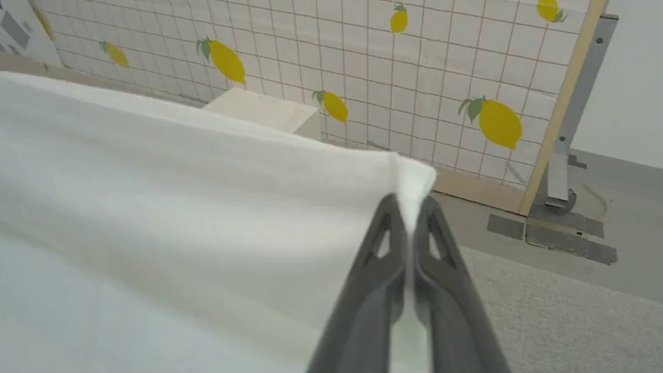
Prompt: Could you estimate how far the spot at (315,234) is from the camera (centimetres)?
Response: About 16.3 centimetres from the camera.

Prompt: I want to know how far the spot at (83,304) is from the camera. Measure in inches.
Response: Somewhere near 10.3 inches.

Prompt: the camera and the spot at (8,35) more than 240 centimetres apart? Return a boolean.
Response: false

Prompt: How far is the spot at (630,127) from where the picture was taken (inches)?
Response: Somewhere near 29.5 inches.

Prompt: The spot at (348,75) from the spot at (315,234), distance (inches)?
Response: Close to 26.4 inches.

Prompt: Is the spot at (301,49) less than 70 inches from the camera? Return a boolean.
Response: true

